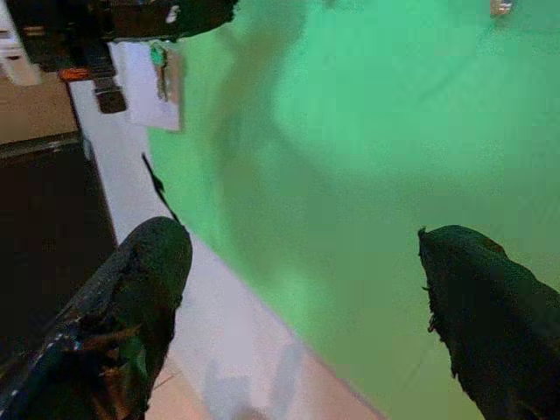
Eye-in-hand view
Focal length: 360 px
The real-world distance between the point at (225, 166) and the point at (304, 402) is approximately 27 cm.
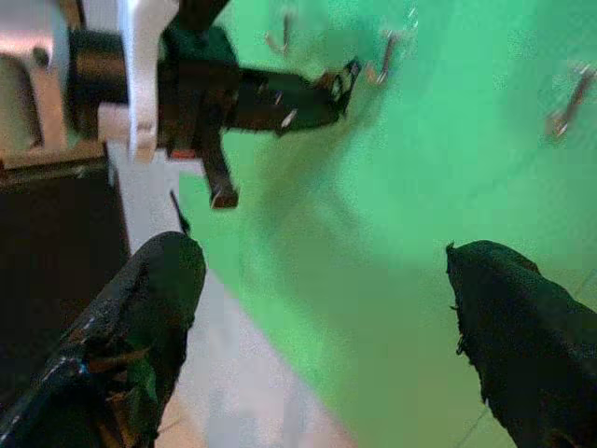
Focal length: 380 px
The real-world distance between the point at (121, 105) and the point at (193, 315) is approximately 11 cm.
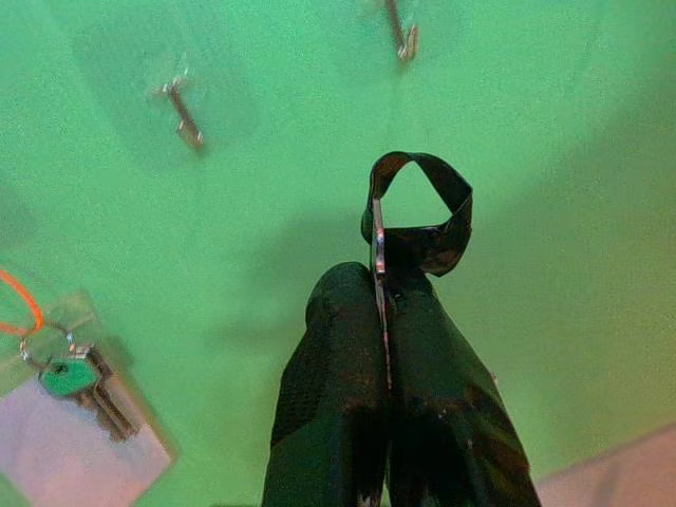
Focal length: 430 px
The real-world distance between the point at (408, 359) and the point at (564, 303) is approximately 21 cm.
